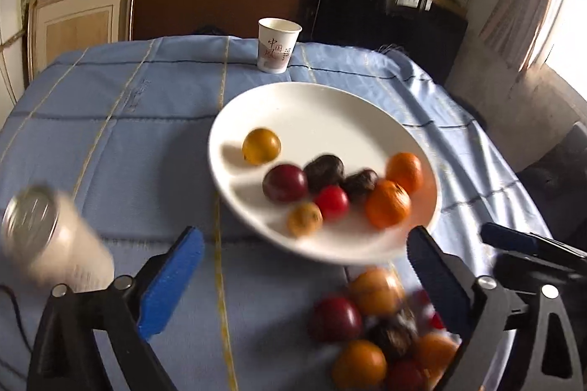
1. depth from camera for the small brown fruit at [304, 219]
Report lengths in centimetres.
Depth: 20.3 cm.
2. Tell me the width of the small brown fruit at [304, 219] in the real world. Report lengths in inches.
Roughly 1.2 in.
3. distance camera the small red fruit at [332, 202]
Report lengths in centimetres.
About 21.8 cm from the camera.
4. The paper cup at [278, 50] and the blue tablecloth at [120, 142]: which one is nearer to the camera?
The closer one is the blue tablecloth.
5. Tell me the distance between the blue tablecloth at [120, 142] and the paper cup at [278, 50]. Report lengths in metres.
I'd say 0.275 m.
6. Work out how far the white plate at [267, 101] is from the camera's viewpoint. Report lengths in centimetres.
31.5 cm from the camera.
